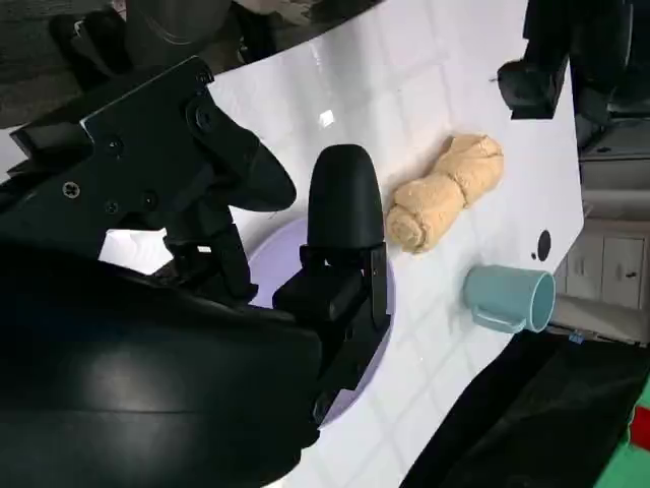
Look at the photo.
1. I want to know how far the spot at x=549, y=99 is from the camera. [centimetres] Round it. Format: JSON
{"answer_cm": 26}
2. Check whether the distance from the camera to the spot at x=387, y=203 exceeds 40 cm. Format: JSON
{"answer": true}
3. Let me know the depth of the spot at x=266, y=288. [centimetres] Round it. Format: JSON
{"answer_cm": 36}
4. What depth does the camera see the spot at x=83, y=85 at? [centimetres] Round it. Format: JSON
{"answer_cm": 83}
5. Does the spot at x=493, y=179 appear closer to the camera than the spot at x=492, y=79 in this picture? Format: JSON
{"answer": true}
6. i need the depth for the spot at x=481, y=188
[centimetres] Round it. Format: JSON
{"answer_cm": 48}
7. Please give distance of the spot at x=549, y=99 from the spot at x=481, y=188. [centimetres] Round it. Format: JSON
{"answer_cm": 23}
